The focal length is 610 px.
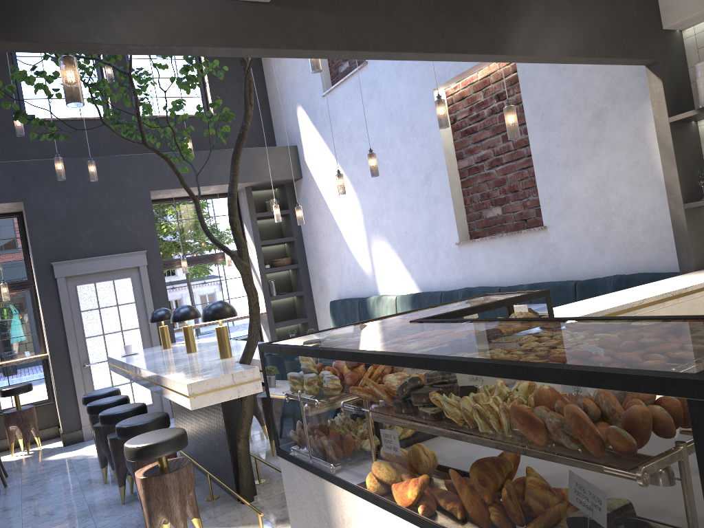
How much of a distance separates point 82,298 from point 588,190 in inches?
236

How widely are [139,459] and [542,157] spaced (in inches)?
151

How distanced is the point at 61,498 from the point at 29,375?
10.5 feet

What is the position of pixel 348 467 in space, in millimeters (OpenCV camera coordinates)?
(-10, 612, 1884)

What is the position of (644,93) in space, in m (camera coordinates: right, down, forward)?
(2.05, -1.24, 4.26)

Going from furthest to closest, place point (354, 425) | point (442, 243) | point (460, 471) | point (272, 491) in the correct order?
point (442, 243) → point (272, 491) → point (354, 425) → point (460, 471)

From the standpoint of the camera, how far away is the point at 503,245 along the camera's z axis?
5693 millimetres

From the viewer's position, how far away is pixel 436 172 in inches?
252

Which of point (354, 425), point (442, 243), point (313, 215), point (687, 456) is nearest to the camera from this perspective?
point (687, 456)

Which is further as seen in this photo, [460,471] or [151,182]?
[151,182]

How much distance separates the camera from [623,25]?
369cm

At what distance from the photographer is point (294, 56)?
2.70 meters

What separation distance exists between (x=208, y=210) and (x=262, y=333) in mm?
2044

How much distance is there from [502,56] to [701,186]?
1.75m

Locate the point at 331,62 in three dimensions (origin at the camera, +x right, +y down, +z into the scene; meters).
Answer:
(-0.27, -2.80, 8.22)

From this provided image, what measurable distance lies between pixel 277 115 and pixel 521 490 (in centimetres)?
903

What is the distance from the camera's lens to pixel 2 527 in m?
4.77

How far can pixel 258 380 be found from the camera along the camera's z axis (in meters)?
3.63

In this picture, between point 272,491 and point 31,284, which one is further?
point 31,284

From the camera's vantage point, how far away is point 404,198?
6966 mm

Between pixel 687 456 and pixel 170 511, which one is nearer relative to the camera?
pixel 687 456

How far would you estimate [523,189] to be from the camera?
18.3 ft

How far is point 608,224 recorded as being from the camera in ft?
15.3
